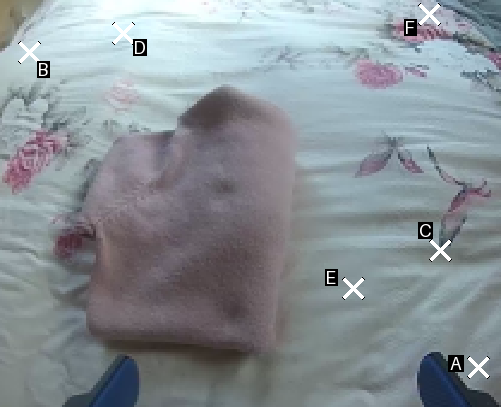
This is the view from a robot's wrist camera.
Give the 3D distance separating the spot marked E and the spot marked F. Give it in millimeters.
718 mm.

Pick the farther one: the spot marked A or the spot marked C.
The spot marked C.

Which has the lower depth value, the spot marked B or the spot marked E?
The spot marked E.

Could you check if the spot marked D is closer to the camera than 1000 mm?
Yes.

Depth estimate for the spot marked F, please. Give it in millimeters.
671 mm.

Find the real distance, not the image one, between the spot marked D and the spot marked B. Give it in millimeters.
237 mm.

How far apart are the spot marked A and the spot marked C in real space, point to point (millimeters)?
138 mm.

